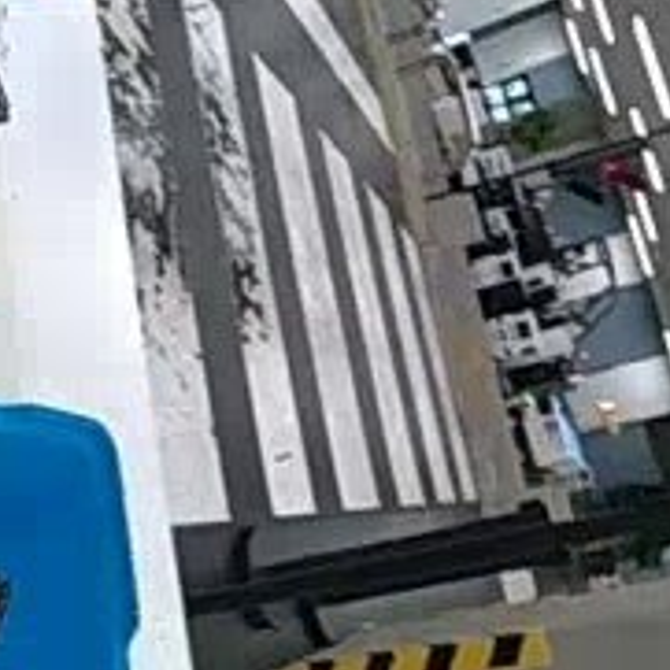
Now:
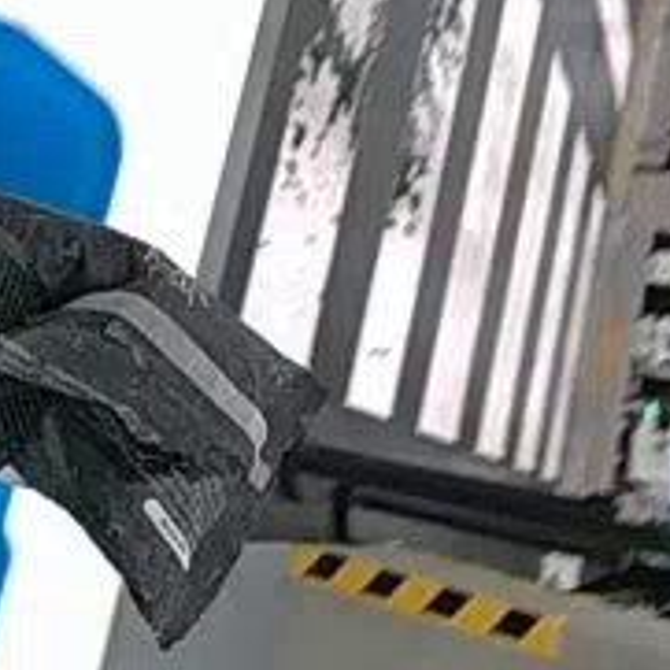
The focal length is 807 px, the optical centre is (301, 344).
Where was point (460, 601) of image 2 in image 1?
[450, 652]
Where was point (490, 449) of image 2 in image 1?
[411, 498]
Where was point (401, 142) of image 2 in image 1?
[226, 264]
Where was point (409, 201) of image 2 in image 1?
[253, 312]
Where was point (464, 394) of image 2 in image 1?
[369, 457]
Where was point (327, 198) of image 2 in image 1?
[182, 340]
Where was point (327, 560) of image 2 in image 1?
out of view
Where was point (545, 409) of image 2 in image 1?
[441, 437]
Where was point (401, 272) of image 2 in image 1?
[271, 375]
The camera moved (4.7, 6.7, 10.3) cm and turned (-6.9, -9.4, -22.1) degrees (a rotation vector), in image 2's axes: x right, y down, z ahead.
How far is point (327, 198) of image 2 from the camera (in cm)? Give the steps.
Match in image 1: (182, 340)
Lens distortion: small
Without the rotation = (182, 340) rotated by (6.9, 9.4, 22.1) degrees = (340, 226)
Parallax in y = 226 - 198 = 28 px
Pixels from centre = 226 - 344 = -118 px
Depth = (focal length * move down - pixels from centre * move ahead) / parallax = (807 * 6.7 - (-118) * 10.3) / 28 = (5406.9 - (-1215.4)) / 28 = 6622.3 / 28 = 236.5 cm
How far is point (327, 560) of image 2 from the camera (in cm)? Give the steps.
Match in image 1: out of view, so can't triangulate
Estimated depth ≈ 238.1 cm
